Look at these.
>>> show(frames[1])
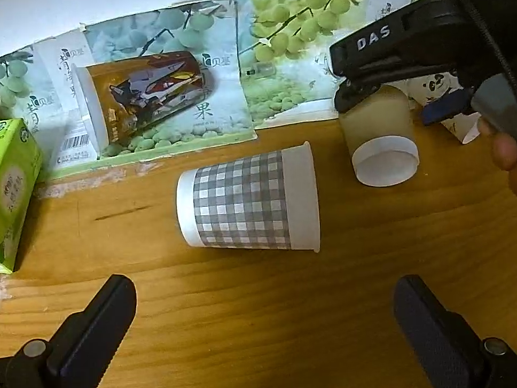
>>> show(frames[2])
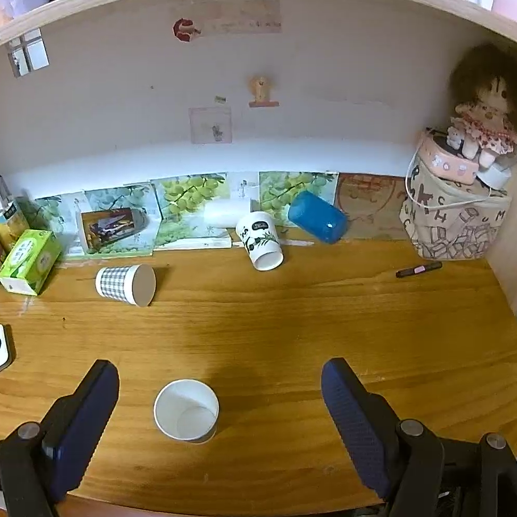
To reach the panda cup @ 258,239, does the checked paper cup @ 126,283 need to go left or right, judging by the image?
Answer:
right
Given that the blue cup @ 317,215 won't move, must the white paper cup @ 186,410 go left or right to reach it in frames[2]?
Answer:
right
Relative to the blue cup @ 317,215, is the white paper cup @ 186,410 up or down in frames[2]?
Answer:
down
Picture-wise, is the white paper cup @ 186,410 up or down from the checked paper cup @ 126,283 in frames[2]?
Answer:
down
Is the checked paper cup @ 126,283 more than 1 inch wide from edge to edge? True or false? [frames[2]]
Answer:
True.
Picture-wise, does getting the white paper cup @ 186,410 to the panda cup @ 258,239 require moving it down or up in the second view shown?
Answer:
up
